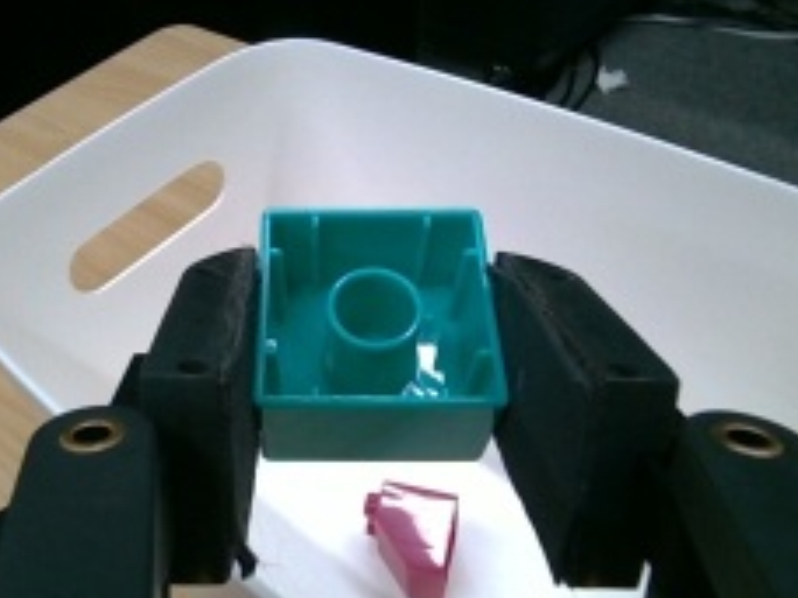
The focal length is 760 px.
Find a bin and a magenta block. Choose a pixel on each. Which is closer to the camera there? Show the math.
Bin: pixel (624, 134), depth ≈ 24.5 cm
Magenta block: pixel (414, 543), depth ≈ 27.6 cm
Depths: 24.5 < 27.6
Closer to the camera: bin
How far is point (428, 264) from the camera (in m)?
0.120
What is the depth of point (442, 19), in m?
1.674
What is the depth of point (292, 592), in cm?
29.4
